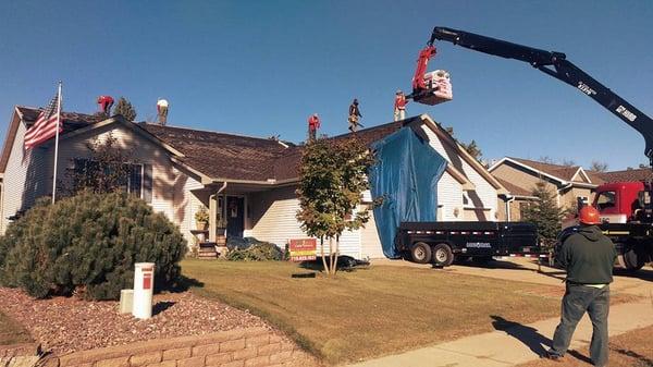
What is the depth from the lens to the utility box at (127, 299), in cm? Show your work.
Opposite edges: (127, 288), (125, 313)
True span parallel to the image plane ~ 34.2 cm
Span in pixels = sqrt((127 - 125)**2 + (313 - 288)**2) = 25 px
Focal length ~ 560 px
Depth = focal length * true span / span in pixels = 560 * 34.2 / 25 = 766.1 cm
